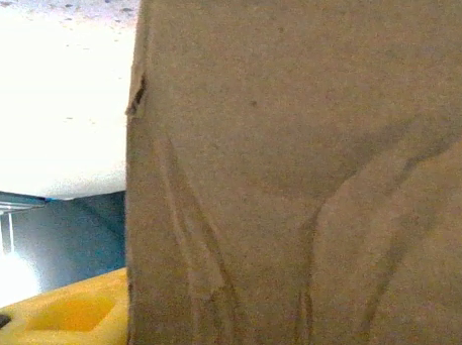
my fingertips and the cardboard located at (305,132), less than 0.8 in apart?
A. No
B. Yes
A

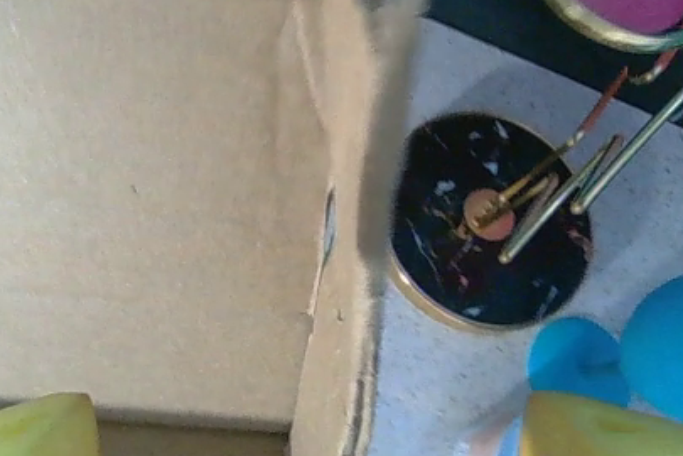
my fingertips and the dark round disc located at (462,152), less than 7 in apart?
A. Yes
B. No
B

